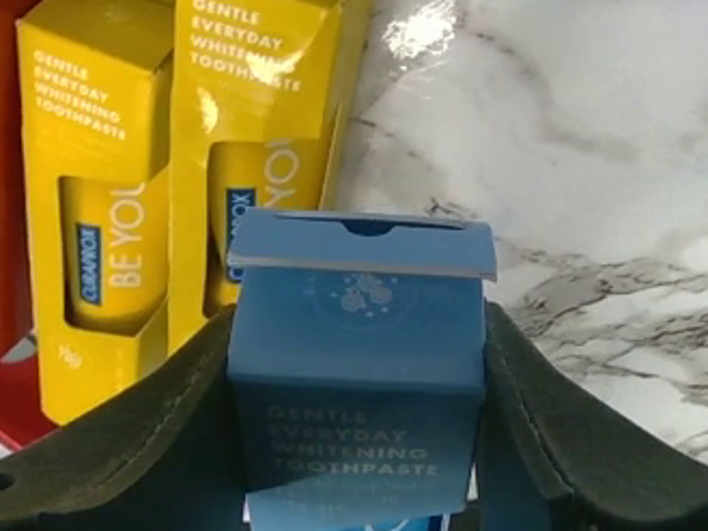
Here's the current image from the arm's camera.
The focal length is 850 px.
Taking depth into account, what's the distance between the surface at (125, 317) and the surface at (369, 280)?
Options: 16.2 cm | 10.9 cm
16.2 cm

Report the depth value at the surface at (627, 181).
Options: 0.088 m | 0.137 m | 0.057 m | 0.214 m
0.214 m

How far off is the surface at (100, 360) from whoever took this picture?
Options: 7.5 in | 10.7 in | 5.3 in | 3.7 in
10.7 in

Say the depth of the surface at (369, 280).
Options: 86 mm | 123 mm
123 mm

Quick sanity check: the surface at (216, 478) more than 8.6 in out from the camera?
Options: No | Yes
No

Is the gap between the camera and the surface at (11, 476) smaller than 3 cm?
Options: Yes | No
No

